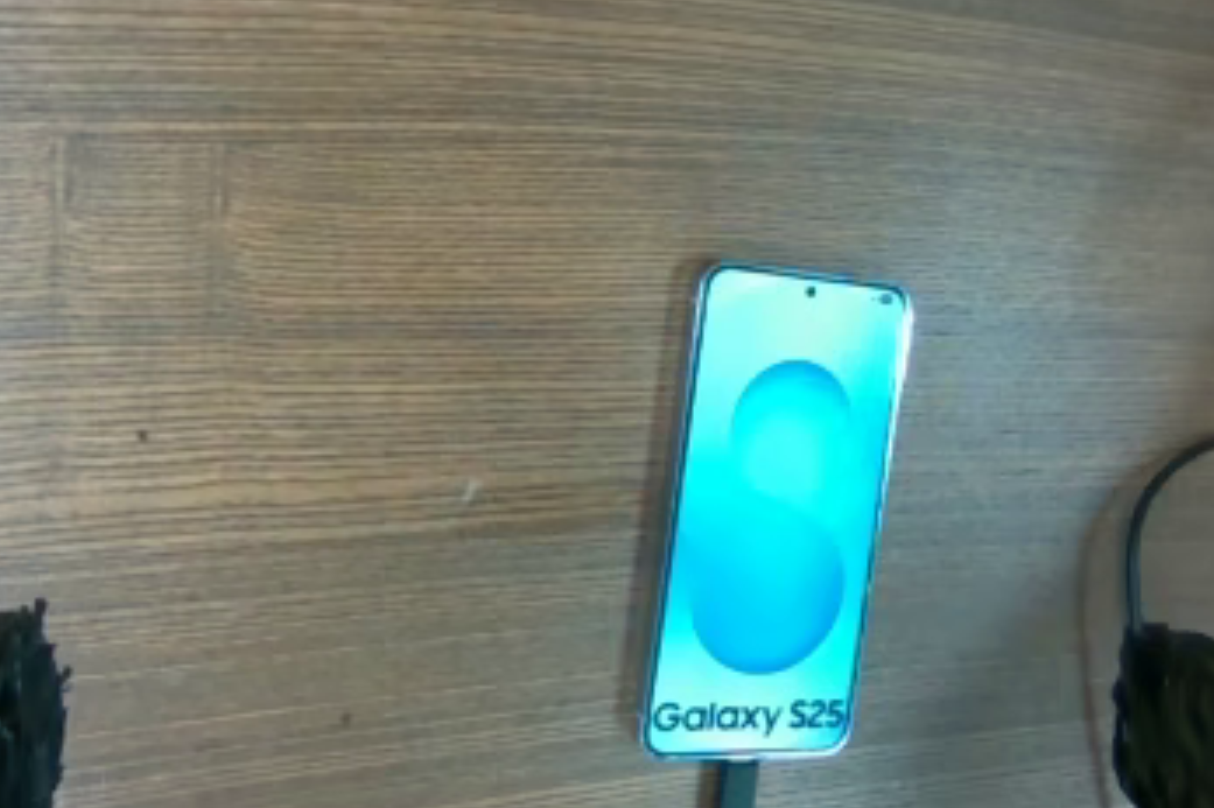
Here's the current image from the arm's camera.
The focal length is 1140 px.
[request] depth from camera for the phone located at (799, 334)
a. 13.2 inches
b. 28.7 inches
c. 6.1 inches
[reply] a
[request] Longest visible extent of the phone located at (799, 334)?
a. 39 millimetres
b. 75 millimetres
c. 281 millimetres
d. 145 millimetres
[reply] d
